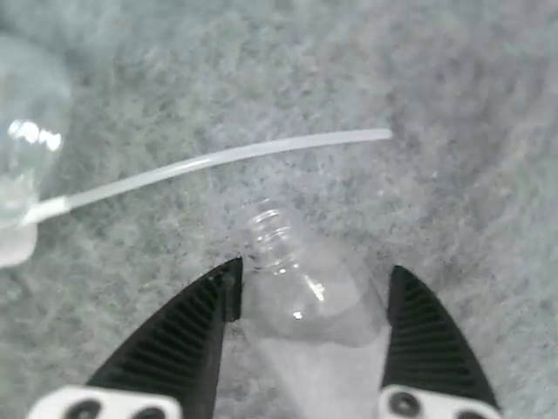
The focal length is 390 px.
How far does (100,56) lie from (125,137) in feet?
0.070

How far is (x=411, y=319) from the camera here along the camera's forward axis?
0.338 ft

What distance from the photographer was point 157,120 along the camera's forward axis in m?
0.111

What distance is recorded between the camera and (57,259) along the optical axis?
12.3 cm

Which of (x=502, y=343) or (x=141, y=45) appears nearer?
(x=141, y=45)

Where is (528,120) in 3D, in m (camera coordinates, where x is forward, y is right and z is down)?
(0.122, 0.078, -0.027)

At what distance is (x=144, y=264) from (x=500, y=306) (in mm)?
138

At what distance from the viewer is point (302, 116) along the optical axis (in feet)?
0.384

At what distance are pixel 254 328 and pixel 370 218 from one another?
2.15 inches

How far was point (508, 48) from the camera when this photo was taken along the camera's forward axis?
111 millimetres

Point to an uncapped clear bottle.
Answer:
(301,301)

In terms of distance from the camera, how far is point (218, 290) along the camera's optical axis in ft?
0.383

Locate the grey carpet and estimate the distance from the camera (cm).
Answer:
[436,69], 11.4 cm

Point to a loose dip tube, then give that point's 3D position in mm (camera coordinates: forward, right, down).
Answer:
[217,156], at (118, -17, -15)

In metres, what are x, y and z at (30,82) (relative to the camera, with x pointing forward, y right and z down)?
(0.102, -0.063, -0.032)

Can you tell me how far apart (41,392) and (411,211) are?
0.145 m

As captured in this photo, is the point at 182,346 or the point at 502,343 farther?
the point at 502,343

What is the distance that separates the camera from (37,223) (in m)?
0.117

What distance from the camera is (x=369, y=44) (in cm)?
11.0
